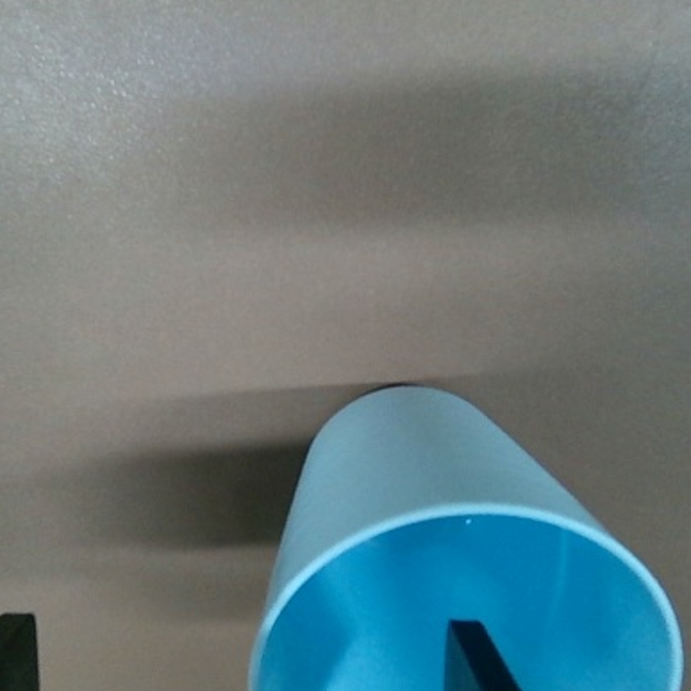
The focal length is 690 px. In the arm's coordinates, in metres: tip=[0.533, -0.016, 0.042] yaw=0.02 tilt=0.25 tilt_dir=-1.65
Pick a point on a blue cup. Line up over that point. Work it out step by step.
Blue cup: at (357, 593)
Where the gripper would land: (255, 547)
Error right in the image ≈ 0.030 m
Error up in the image ≈ -0.002 m
Image right, in the arm's axes = (cos(yaw), sin(yaw)) = (cos(0.02), sin(0.02)) = (1.000, 0.020)
Image up, in the arm's axes = (-sin(yaw), cos(yaw)) = (-0.020, 1.000)
Move = error right × image right + error up × image up = 0.030 × (1.000, 0.020) + (-0.002) × (-0.020, 1.000) = (0.030, -0.001) m
Target = tip + move = (0.533, -0.016) + (0.030, -0.001) = (0.563, -0.017) m
Distance to move = √(0.030² + (-0.001)²) = 0.030 m
Lined up before moving (within 0.02 m)? 0.030 ≥ 0.02, so no
